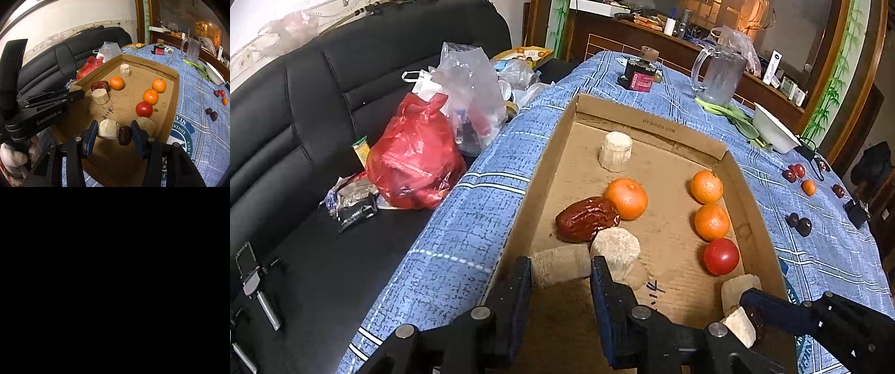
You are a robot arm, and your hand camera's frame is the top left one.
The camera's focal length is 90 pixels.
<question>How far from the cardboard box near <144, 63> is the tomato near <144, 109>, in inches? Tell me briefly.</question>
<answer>Estimated: 7 inches.</answer>
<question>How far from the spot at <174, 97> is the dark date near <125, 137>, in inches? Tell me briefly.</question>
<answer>Estimated: 6 inches.</answer>
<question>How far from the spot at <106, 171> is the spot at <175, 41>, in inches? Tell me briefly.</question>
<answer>Estimated: 48 inches.</answer>
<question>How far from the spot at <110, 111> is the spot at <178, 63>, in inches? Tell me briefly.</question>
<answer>Estimated: 15 inches.</answer>
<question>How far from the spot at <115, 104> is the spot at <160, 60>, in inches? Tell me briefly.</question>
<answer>Estimated: 11 inches.</answer>
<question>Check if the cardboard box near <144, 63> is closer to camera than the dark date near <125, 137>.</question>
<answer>no</answer>
